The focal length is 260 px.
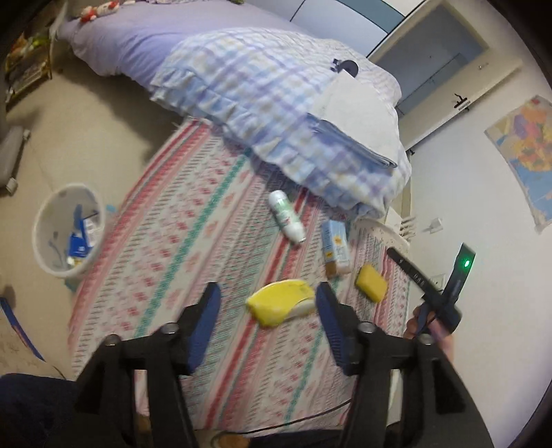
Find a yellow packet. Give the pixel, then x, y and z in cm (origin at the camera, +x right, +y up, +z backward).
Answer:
(279, 303), at (1.2, -10.6, -32.2)

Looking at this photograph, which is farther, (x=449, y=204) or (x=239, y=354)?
(x=449, y=204)

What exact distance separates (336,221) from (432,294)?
10.36 inches

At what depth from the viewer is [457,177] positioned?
1.051 meters

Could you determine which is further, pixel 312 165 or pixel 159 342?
pixel 312 165

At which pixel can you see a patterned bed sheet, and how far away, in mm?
[193,213], 367 mm

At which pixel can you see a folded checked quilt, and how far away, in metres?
[276, 100], 0.418 metres

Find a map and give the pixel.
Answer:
(527, 158)

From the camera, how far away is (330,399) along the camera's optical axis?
0.346 metres

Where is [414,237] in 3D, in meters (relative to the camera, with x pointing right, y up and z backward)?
(0.880, -0.025, -1.160)

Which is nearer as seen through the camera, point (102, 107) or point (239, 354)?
point (239, 354)

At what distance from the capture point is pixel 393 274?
55.1 centimetres

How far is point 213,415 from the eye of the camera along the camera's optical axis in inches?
10.19

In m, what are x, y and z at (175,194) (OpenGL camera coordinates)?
(-0.172, 0.070, -0.365)

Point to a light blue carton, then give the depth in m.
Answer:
[335,250], 0.434 m

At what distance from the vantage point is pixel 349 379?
380 millimetres

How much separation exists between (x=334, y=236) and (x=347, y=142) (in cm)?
19.6

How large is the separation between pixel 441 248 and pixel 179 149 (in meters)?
1.217

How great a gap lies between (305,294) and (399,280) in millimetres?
393

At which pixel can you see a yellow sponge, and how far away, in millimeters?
(371, 283), 467 millimeters

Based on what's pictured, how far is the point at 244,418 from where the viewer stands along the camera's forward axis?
0.274m

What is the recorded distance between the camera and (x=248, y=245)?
15.37 inches

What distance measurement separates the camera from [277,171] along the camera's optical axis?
0.478 metres
